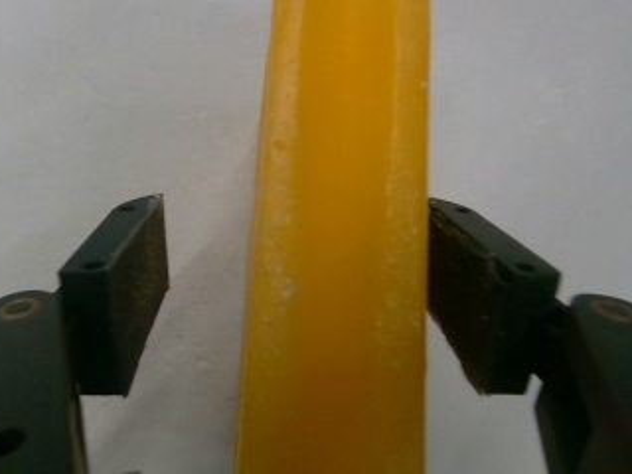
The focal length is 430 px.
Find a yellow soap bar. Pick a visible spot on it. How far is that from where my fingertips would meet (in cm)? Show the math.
Where the fingertips would meet: pixel (281, 218), depth ≈ 10.8 cm
Yellow soap bar: pixel (334, 364), depth ≈ 6.6 cm
Ahead = object depth - fingertip depth = 6.6 - 10.8 = -4.2 cm
Right of the fingertips ≈ 0.6 cm
Down from the fingertips ≈ 2.4 cm
Total distance = √(ahead² + right² + down²) = √((-4.2)² + 0.6² + 2.4²) = 4.9 cm
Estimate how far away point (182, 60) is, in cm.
14.8
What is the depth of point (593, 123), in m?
0.151
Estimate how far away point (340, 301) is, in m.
0.068
